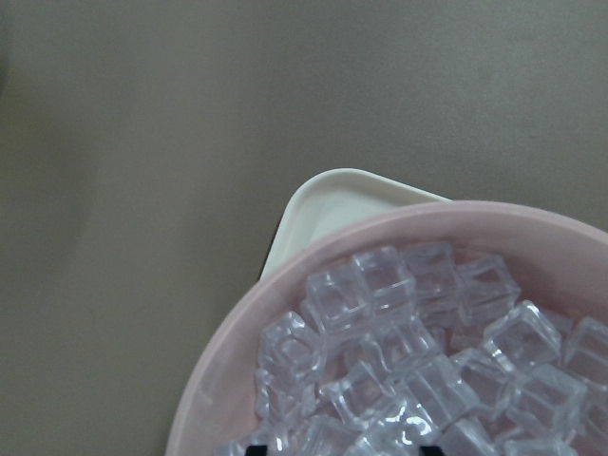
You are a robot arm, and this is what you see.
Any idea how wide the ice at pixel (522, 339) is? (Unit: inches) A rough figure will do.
1 in
